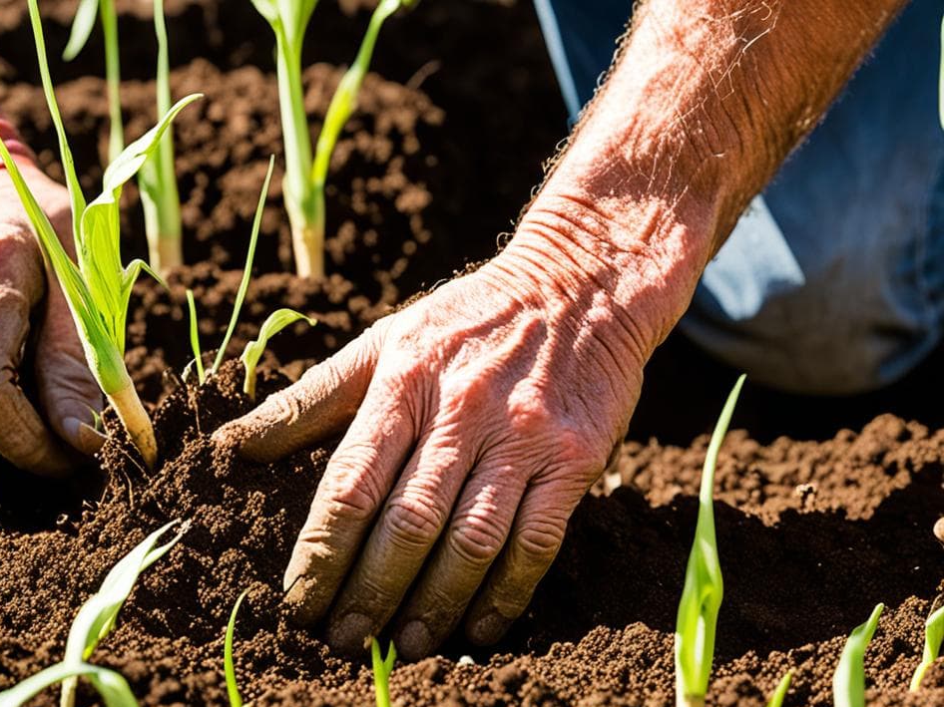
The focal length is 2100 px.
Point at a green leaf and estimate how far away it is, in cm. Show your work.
Location: (702, 577)
Edges: (688, 695), (741, 376)
Size in pixels = √((741 − 688)² + (695 − 376)²) = 323 px
Real size ≈ 10.6 cm
Distance = focal length × real size ÷ size in pixels = 2100 × 10.6 ÷ 323 = 68.9 cm
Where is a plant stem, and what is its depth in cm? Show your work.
Location: (299, 164)
Edges: (283, 30), (312, 276)
Size in pixels = √((312 − 283)² + (276 − 30)²) = 248 px
Real size ≈ 12.4 cm
Distance = focal length × real size ÷ size in pixels = 2100 × 12.4 ÷ 248 = 105.0 cm
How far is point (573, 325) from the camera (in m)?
0.818
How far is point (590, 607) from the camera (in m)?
0.826
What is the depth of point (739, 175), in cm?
87.0
